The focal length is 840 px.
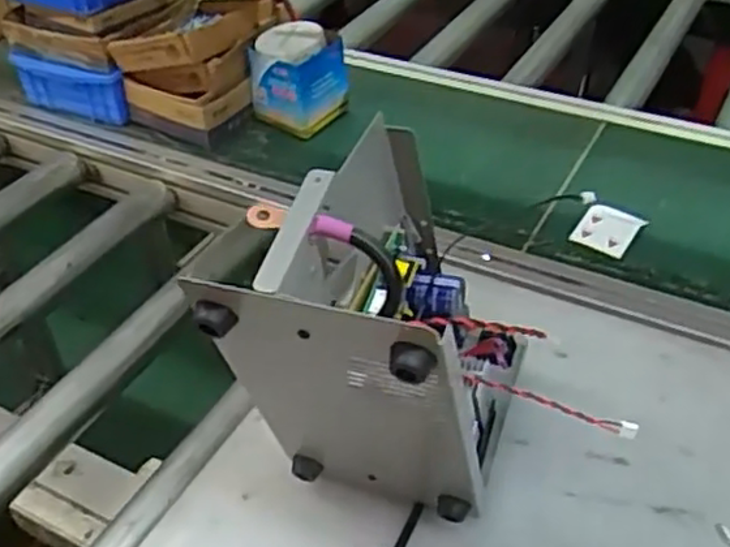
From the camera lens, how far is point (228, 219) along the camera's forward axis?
105.1 centimetres

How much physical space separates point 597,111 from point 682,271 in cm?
32.9

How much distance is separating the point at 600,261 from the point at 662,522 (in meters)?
0.314

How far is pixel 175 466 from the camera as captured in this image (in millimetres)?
693

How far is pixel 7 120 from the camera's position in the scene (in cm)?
116.6

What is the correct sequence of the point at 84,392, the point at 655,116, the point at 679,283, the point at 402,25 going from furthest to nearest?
the point at 402,25
the point at 655,116
the point at 679,283
the point at 84,392

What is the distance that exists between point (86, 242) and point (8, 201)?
0.720 feet

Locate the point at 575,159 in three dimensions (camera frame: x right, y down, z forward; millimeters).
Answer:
(262, -142, 1053)

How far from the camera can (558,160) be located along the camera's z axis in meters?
1.054

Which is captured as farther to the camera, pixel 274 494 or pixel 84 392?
pixel 84 392

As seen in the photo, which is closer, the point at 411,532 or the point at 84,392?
the point at 411,532

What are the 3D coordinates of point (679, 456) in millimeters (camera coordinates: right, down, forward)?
(256, 149, 685)

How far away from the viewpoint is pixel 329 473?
65.7 centimetres

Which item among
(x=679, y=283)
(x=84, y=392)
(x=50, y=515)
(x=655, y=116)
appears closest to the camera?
(x=84, y=392)

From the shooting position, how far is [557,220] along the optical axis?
0.927 meters

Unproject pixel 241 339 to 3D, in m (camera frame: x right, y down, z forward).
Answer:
(-0.075, 0.040, 0.512)

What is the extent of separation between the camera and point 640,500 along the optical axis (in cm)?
65.5

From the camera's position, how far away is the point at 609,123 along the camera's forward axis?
1.092m

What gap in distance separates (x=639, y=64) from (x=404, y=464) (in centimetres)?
85.1

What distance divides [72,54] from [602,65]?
107.7 centimetres

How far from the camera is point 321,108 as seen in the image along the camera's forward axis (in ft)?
3.514

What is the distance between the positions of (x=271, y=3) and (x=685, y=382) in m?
0.705

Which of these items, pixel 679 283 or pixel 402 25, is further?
pixel 402 25
